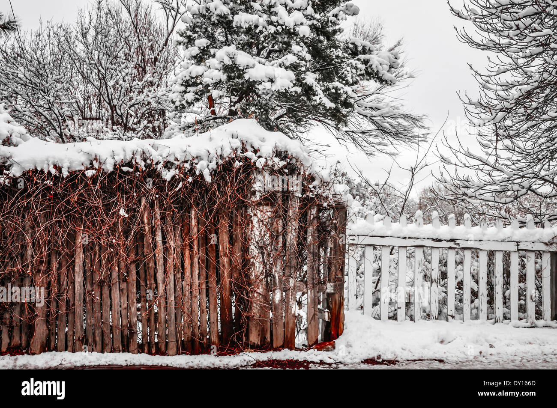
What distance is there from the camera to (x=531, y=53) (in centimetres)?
449

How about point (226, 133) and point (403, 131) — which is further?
point (403, 131)

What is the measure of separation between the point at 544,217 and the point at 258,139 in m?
4.76

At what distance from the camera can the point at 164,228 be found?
3.46 m

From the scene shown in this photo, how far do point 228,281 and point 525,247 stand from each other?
3.96 meters

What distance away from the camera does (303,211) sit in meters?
3.53

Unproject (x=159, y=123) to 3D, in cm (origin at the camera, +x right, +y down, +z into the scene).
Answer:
(-353, -238, 969)

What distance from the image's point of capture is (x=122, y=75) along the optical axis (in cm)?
955

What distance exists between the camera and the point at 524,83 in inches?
186

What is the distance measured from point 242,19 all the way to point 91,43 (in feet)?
23.3

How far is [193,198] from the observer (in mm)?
3439

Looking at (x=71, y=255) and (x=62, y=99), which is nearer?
(x=71, y=255)

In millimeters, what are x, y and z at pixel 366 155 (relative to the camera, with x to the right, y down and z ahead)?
(2541, -1409, 9461)

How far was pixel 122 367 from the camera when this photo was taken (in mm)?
3229

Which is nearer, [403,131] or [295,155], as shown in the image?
[295,155]

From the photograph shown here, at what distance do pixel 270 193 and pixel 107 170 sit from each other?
1.66 metres

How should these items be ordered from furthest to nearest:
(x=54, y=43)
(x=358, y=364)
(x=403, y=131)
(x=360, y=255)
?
(x=54, y=43)
(x=403, y=131)
(x=360, y=255)
(x=358, y=364)

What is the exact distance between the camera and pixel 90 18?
439 inches

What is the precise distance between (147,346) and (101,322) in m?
0.55

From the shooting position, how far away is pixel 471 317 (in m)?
4.54

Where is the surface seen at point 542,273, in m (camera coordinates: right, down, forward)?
(3.69, 0.97, 4.59)

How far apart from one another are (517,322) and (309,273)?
2.99m

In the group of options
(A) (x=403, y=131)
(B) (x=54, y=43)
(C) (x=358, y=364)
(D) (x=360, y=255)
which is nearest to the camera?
(C) (x=358, y=364)
